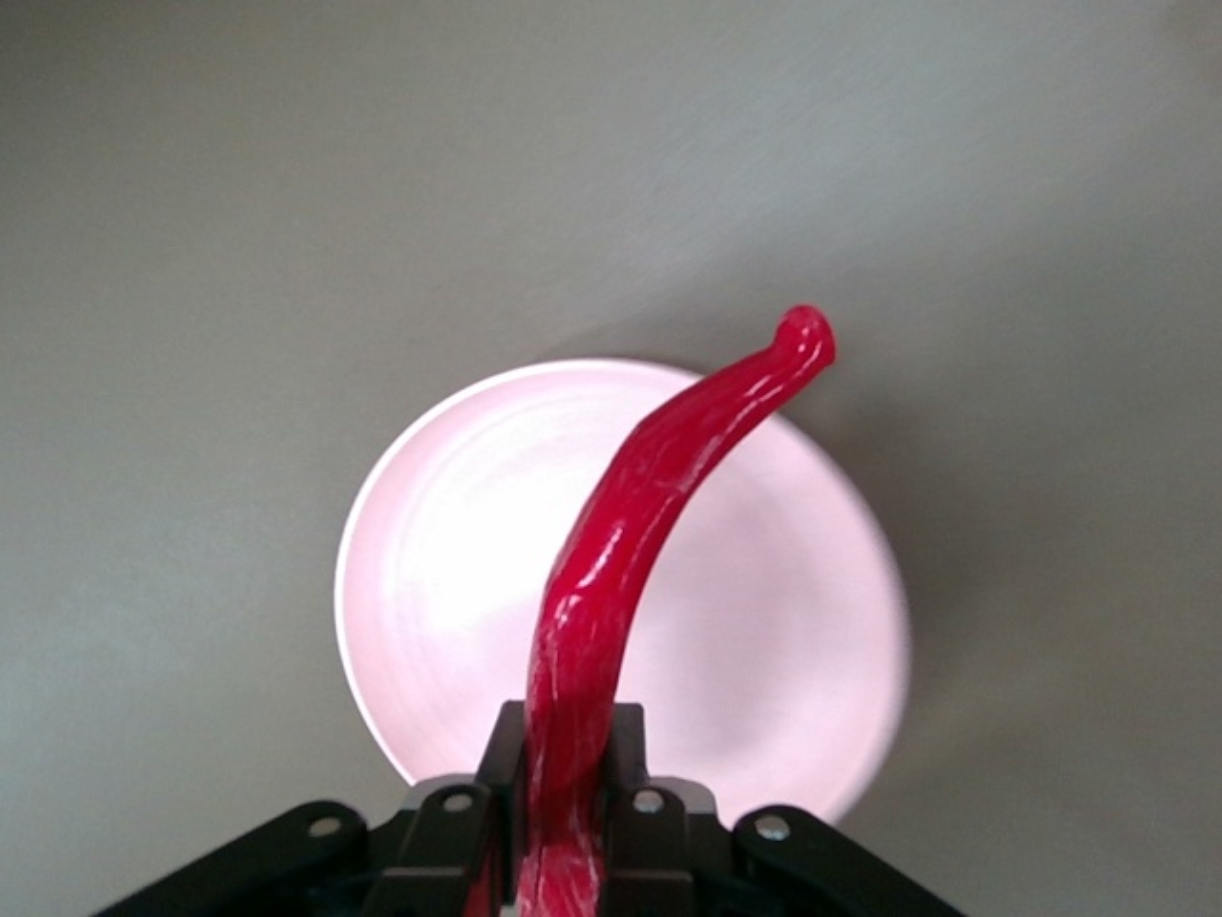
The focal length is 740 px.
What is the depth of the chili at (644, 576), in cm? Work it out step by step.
Physical span ≈ 10.4 cm
Edge pixels: (518, 871), (736, 364)
Apparent span = sqrt((736 - 518)^2 + (871 - 364)^2) = 552 px
Distance = focal length * physical span / apparent span = 740 * 10.4 / 552 = 13.9 cm
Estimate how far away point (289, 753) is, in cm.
32.1
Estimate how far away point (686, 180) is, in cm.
23.5
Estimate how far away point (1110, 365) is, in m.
0.225
